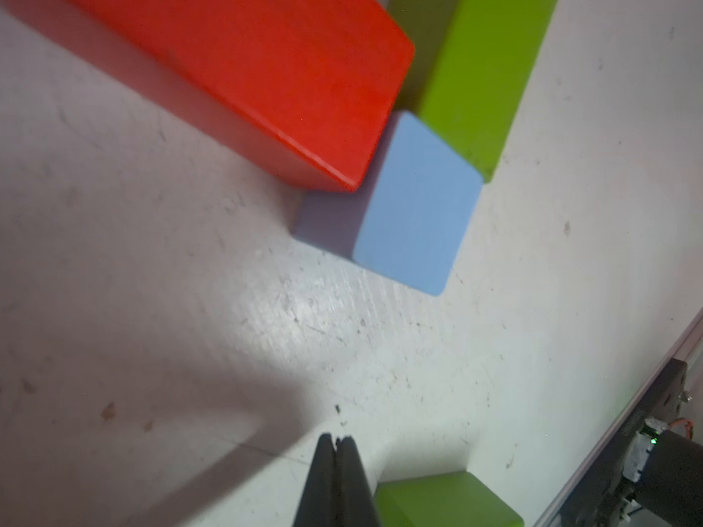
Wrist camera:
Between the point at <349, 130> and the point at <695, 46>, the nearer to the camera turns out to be the point at <349, 130>.
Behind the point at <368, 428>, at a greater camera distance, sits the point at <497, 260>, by 2.3 cm.
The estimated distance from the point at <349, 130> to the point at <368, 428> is 9.5 cm.
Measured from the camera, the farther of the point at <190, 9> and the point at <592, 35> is the point at <592, 35>.
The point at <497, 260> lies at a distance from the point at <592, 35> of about 9.8 cm.
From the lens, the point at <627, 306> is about 23.5 cm away.
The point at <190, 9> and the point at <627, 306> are 29.0 cm apart.
